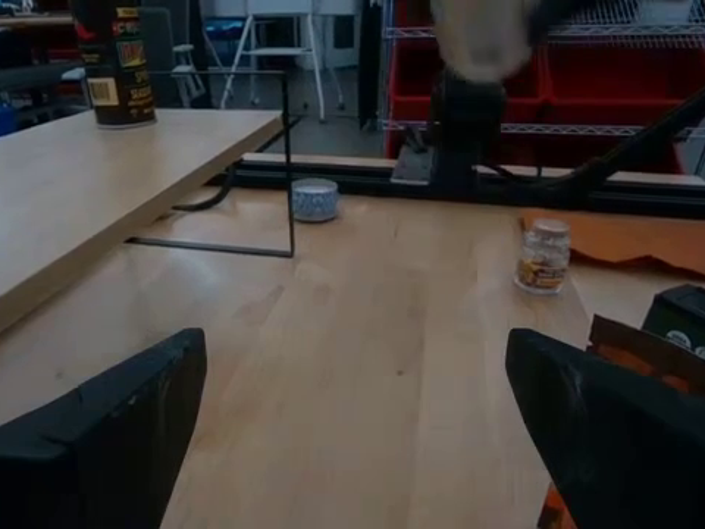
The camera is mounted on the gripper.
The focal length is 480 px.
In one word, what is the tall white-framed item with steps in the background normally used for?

Climbing

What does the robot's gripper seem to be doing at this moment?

Waiting open above a table

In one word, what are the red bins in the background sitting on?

Shelves

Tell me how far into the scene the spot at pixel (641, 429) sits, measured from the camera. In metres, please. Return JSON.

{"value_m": 0.072}

